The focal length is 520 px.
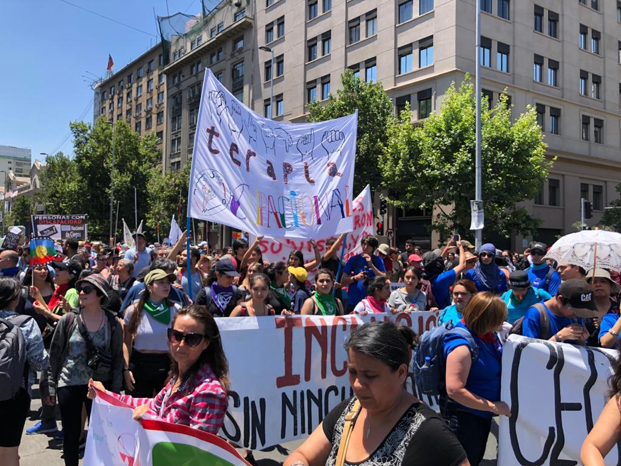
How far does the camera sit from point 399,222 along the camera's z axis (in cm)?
3167

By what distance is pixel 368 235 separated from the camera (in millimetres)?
8258

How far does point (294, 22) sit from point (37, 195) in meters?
40.4

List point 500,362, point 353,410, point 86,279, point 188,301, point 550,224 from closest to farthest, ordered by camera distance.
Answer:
point 353,410 < point 500,362 < point 86,279 < point 188,301 < point 550,224

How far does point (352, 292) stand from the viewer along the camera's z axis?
24.8ft

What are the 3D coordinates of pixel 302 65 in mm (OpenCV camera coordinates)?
(-583, -11892, 36750)

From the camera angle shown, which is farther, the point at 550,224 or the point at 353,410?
the point at 550,224

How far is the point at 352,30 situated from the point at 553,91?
13.1 m

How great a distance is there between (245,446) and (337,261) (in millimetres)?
4424

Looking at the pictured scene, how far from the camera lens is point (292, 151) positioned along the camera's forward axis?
711 cm

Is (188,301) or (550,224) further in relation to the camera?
(550,224)

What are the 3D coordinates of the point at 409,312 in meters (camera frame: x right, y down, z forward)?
(1.13, 0.92, 5.94)

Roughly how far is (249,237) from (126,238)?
10649mm

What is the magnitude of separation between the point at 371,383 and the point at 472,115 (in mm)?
22312

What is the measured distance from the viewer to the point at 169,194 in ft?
145

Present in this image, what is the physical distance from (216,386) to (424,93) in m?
28.7

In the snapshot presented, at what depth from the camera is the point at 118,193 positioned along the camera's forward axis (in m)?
46.2

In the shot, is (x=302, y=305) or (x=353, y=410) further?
(x=302, y=305)

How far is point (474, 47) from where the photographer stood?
92.2ft

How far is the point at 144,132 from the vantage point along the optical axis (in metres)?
63.5

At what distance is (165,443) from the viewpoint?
2338 millimetres

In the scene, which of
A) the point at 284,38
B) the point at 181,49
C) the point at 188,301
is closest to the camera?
the point at 188,301

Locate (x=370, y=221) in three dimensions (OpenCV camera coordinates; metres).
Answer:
(1.08, -0.21, 9.25)
